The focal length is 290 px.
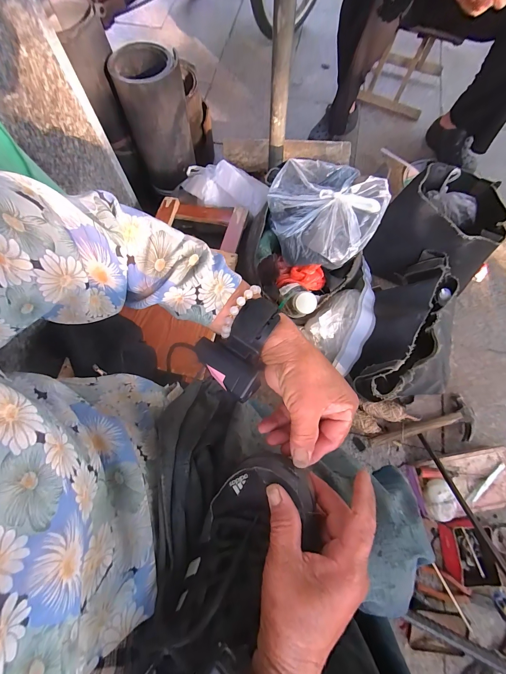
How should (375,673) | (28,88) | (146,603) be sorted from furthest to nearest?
(28,88)
(375,673)
(146,603)

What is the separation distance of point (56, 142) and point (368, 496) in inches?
26.31

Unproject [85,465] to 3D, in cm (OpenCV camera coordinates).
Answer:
(-12.6, 9.7, 21.6)

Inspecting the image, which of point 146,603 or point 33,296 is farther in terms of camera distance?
point 146,603

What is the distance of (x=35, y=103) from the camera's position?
0.438m

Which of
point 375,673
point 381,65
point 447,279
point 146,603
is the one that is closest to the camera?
point 146,603

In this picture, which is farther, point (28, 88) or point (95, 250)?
point (28, 88)

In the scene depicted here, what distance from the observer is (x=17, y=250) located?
0.173 m

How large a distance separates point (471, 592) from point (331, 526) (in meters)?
0.640

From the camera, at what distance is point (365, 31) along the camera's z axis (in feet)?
2.176

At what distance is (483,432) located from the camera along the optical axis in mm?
694

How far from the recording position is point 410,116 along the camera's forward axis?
1.005 meters

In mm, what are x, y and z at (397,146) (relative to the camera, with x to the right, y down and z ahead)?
(492, -650, 978)

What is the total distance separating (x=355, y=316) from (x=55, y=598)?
581 mm

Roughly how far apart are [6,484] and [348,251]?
0.574m

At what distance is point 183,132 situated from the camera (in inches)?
26.66

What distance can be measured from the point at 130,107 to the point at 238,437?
0.737 meters

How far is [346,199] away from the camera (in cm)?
56.3

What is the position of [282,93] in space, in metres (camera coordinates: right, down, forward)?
(0.064, -0.525, 0.620)

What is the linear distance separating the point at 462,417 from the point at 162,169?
3.253ft

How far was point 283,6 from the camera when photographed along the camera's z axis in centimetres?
49.2

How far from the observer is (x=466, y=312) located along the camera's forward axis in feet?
2.595

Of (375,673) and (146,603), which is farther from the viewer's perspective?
(375,673)
